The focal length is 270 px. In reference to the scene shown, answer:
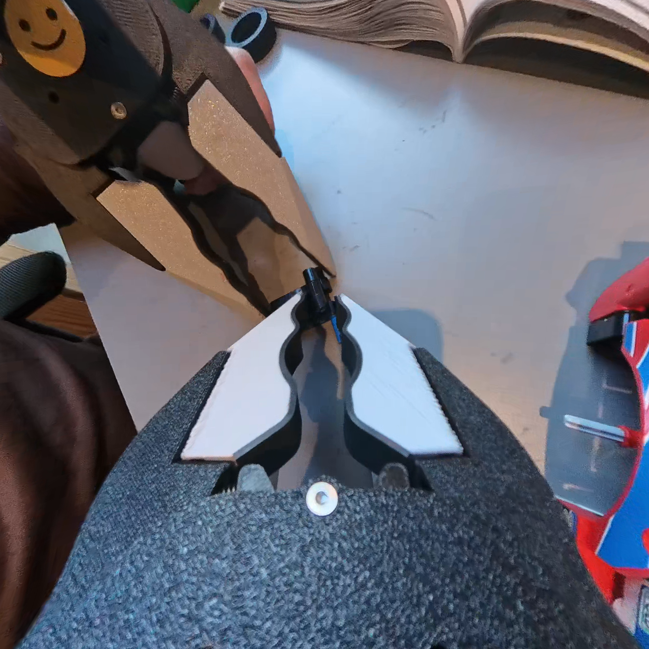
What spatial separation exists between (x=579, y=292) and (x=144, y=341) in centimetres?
26.6

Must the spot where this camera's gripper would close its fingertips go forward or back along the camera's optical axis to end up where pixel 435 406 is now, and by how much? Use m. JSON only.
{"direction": "back", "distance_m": 0.077}

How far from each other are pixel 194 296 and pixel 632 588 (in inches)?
9.39

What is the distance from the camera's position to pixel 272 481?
136 mm

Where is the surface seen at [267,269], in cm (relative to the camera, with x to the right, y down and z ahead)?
(-3.8, -3.7, 18.2)

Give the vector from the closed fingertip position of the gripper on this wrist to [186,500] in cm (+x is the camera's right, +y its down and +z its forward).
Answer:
(-2.7, 4.9, -9.8)

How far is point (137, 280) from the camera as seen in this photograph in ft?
0.74

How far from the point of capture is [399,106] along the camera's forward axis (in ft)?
0.57

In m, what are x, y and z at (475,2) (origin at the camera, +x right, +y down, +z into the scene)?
(0.082, -0.175, 0.148)

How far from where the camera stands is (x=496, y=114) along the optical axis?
0.495 ft

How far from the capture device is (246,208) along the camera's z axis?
0.20m

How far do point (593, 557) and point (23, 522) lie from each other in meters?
0.32

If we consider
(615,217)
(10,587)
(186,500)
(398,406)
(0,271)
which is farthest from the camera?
(0,271)

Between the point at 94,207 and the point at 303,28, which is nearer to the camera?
the point at 94,207

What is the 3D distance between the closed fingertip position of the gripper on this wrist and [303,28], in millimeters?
235

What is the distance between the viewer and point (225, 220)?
0.21m

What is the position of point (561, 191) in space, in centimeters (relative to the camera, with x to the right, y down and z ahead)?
(11.4, -6.4, 13.1)

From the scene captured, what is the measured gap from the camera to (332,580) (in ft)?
0.14

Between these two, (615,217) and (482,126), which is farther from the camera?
(482,126)

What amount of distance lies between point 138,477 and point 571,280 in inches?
6.73

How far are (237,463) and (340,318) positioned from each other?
80 millimetres

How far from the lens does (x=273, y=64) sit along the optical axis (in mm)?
229

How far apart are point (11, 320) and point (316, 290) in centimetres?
42.9

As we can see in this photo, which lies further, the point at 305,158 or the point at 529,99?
the point at 305,158

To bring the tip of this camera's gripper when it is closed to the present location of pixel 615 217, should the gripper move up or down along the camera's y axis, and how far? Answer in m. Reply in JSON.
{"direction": "up", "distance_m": 0.034}

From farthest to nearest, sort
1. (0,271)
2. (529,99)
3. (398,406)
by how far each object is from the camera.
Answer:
(0,271), (529,99), (398,406)

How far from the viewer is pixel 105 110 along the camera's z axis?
11.1 cm
